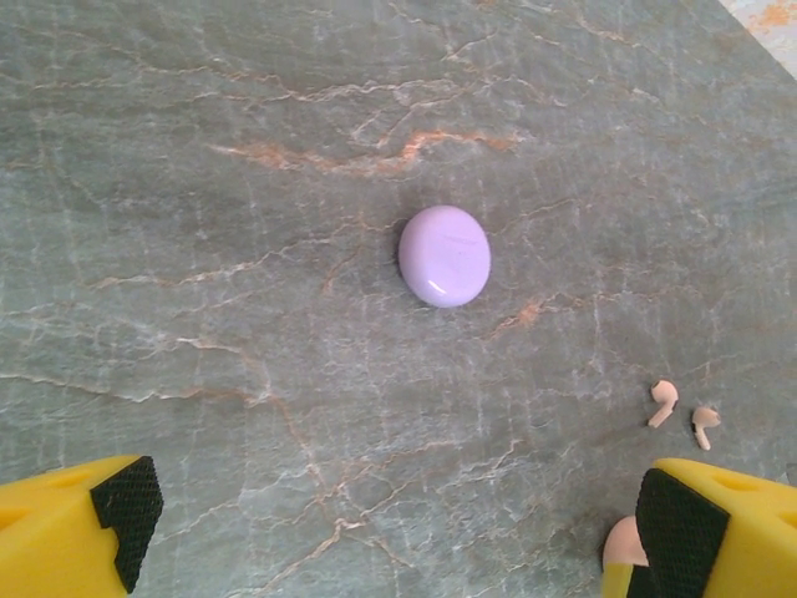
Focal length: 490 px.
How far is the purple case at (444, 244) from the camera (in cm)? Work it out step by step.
True size ≈ 4.8 cm
Edge pixels: (444, 206), (444, 307)
Size in pixels = 307 − 206 = 101 px
Depth = focal length × true size ÷ size in pixels = 490 × 4.8 ÷ 101 = 23.3 cm
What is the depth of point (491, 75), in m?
0.28
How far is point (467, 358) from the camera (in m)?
0.26
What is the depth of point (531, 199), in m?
0.29
